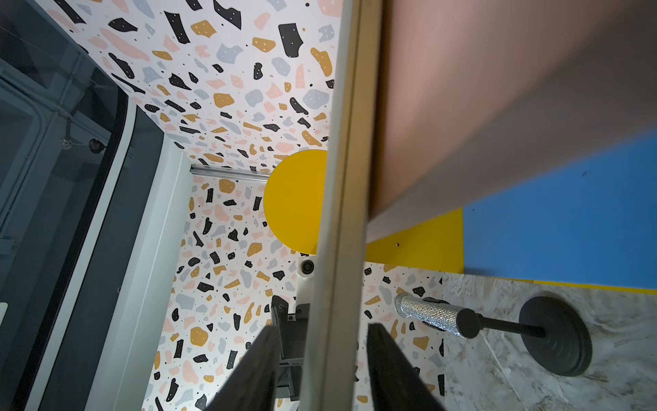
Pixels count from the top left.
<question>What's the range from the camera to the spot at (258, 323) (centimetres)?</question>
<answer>79.7</answer>
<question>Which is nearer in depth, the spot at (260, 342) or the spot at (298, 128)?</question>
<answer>spot at (260, 342)</answer>
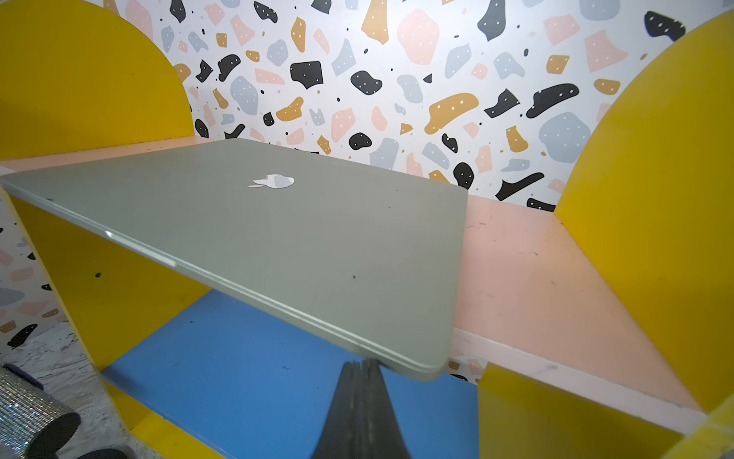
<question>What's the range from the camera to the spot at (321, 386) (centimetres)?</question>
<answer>35.8</answer>
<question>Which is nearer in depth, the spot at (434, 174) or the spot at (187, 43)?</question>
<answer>spot at (434, 174)</answer>
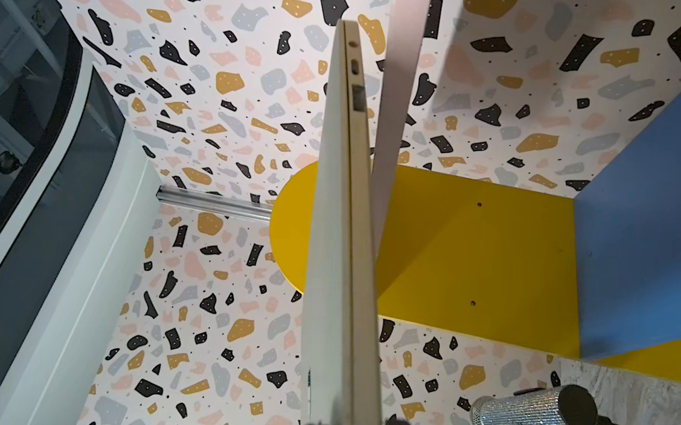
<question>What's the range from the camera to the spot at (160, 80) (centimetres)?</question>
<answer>70.7</answer>
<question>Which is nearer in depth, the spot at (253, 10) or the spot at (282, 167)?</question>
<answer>spot at (253, 10)</answer>
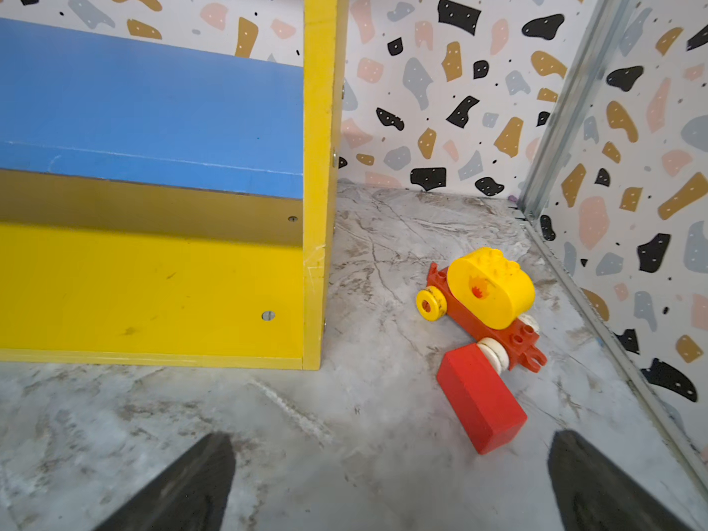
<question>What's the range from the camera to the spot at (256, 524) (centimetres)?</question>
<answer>18.5</answer>
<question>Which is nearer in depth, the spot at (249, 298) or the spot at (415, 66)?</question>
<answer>spot at (249, 298)</answer>
